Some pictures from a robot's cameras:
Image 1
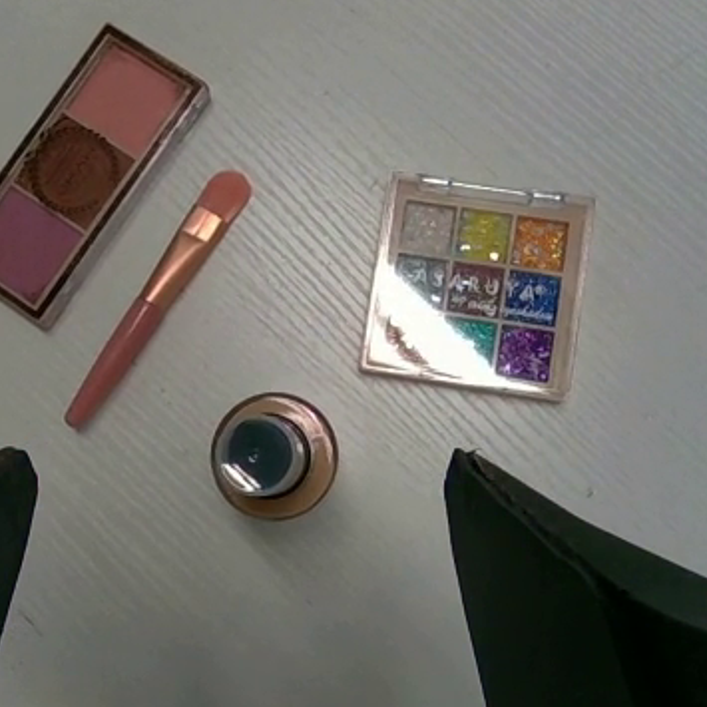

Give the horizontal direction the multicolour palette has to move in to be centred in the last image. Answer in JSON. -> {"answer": "left"}
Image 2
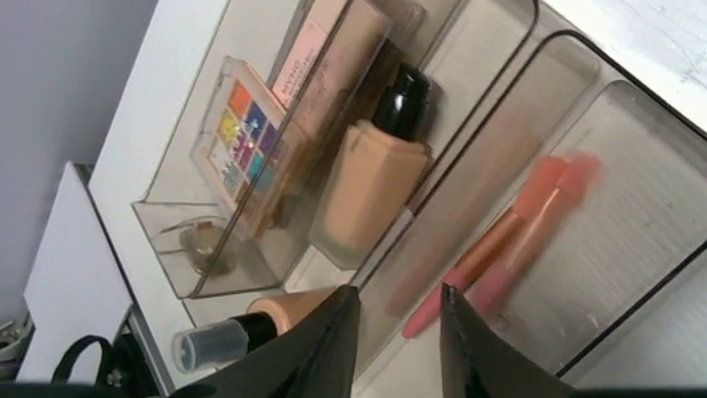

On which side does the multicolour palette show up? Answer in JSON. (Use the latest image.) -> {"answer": "left"}
